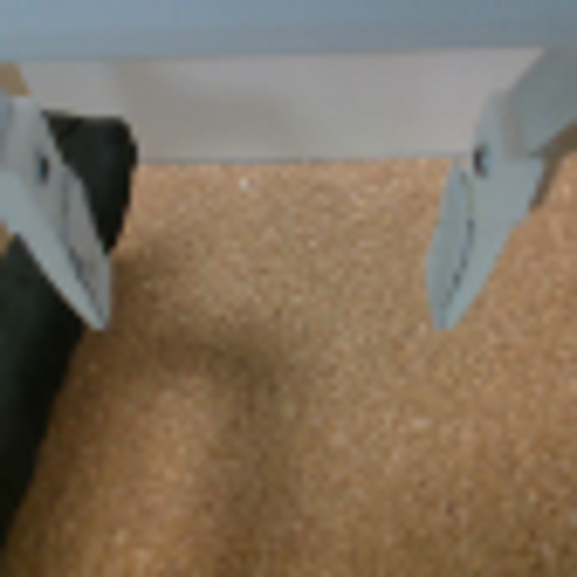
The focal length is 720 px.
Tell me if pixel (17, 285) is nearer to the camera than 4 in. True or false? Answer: False.
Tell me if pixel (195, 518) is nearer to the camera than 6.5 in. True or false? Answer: False.
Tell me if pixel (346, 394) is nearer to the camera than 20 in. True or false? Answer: True.
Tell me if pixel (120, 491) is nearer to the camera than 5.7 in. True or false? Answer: False.
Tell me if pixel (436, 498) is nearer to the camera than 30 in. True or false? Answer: True.
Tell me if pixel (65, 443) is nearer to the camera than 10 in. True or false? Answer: False.
